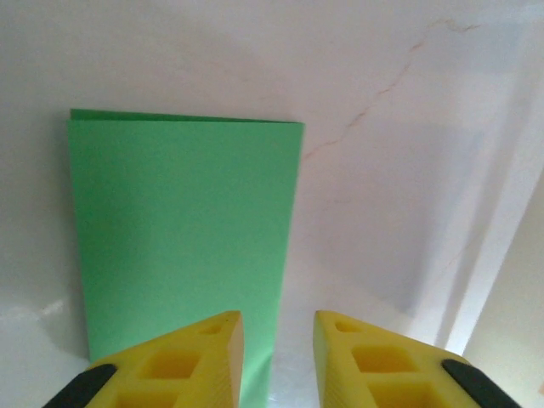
depth of the paper at (x=182, y=221)
Tell me briefly.
Answer: Around 132 mm.
I'd like the distance from the camera to the spot at (x=292, y=289). Tell me briefly.
Answer: 195 mm from the camera.
Along the viewing direction, how far away is the spot at (x=454, y=213)? Tell me briefly.
Answer: The spot at (x=454, y=213) sits about 330 mm away.
How far off is the spot at (x=207, y=245) from whoever took this picture? Tell me briefly.
Answer: Roughly 144 mm from the viewpoint.
distance from camera to the spot at (x=204, y=309)? Tell me briefly.
Answer: Roughly 155 mm.
What is the distance between the paper at (x=182, y=221) and the spot at (x=86, y=54), measured point to point? Tell me briefly.
Answer: Just about 65 mm.
